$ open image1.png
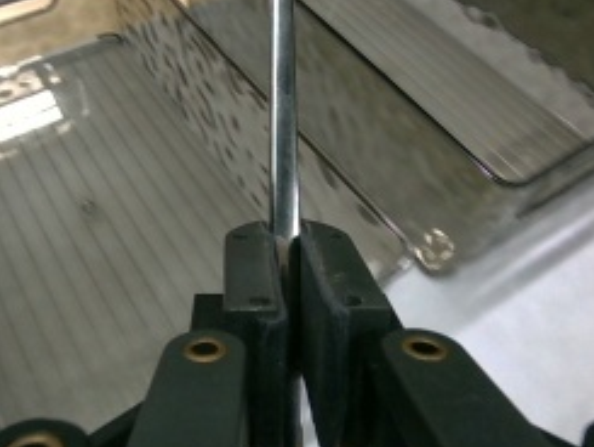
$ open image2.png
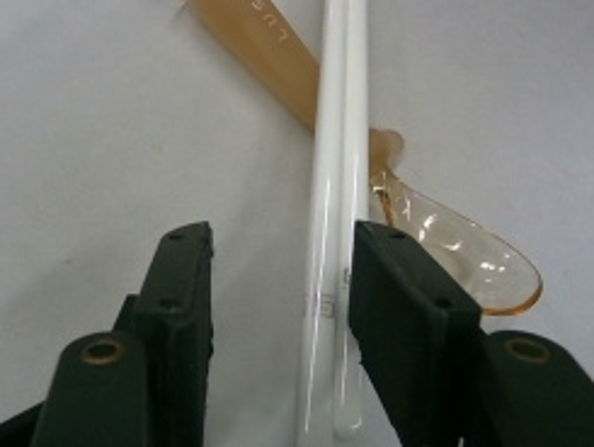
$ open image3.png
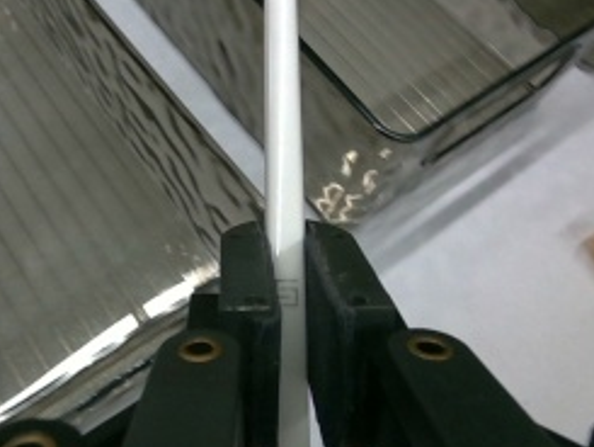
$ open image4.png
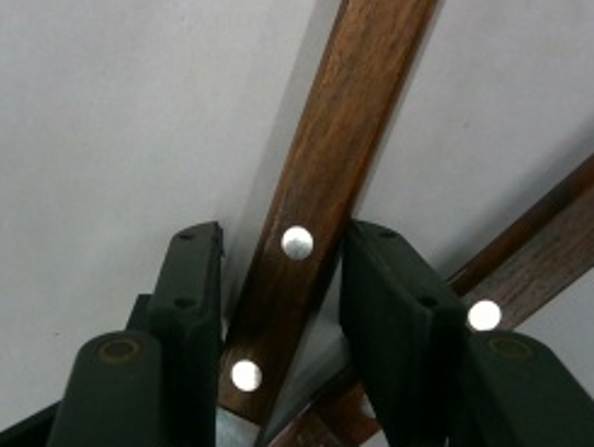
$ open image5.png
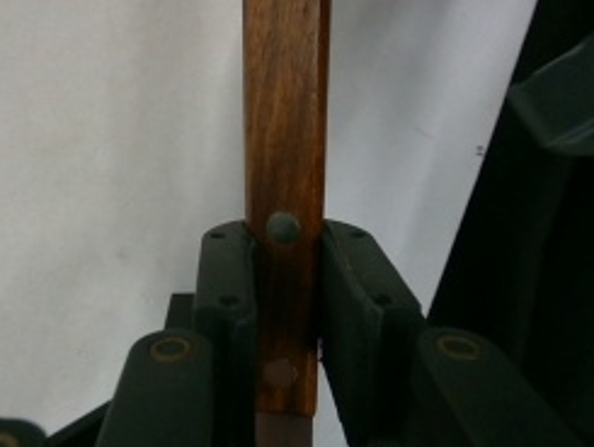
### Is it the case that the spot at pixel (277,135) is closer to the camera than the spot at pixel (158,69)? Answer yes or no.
Yes.

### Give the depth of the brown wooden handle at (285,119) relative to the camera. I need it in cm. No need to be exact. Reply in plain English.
The distance between the lens and the brown wooden handle at (285,119) is 8 cm.

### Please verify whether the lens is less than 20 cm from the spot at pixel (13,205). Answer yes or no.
Yes.

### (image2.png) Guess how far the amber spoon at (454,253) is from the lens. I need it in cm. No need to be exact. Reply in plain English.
From where the picture was taken, the amber spoon at (454,253) is about 15 cm away.

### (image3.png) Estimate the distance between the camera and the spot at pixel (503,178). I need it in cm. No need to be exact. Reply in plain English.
The image puts the spot at pixel (503,178) at a depth of 27 cm.

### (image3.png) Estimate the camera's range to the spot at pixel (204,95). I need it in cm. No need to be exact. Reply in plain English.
The distance between the camera and the spot at pixel (204,95) comes out to 26 cm.

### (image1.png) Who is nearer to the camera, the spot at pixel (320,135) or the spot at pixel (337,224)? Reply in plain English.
In the comparison between the spot at pixel (320,135) and the spot at pixel (337,224), the closer to the camera is the spot at pixel (337,224).

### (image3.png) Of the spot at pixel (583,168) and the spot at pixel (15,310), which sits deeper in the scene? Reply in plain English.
Of the two, the spot at pixel (583,168) and the spot at pixel (15,310), the farther is the spot at pixel (583,168).

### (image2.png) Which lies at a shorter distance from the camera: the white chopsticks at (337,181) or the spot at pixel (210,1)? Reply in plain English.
Depth-wise, of the white chopsticks at (337,181) and the spot at pixel (210,1), the nearer is the white chopsticks at (337,181).

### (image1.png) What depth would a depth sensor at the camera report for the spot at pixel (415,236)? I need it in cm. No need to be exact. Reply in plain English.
The spot at pixel (415,236) appears at a camera distance of 26 cm.

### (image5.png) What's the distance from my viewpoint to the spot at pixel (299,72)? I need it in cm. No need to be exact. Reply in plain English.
The spot at pixel (299,72) appears at a camera distance of 8 cm.

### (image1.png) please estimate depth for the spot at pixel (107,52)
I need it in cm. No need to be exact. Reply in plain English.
Relative to the camera, the spot at pixel (107,52) sits at a depth of 33 cm.

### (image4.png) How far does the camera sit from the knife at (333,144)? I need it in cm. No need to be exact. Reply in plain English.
The camera is separated from the knife at (333,144) by 9 cm.

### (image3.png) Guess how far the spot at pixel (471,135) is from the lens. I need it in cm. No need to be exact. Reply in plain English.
The depth of the spot at pixel (471,135) is 24 cm.

